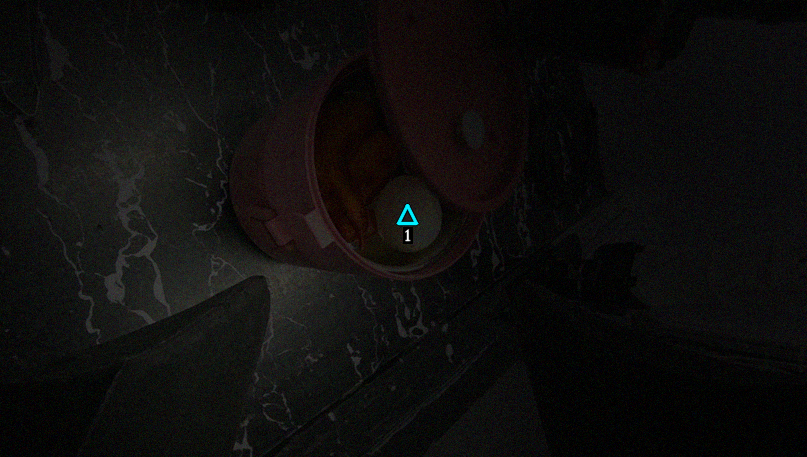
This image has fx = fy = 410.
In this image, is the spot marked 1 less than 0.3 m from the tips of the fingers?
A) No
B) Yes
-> B
